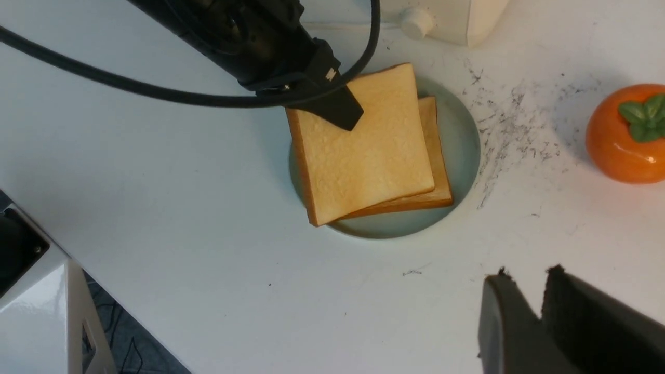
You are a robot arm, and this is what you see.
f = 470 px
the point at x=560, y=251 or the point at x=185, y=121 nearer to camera The point at x=560, y=251
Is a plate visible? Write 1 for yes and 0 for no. 1
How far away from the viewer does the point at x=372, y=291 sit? ~421 mm
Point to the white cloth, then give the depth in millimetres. Not found
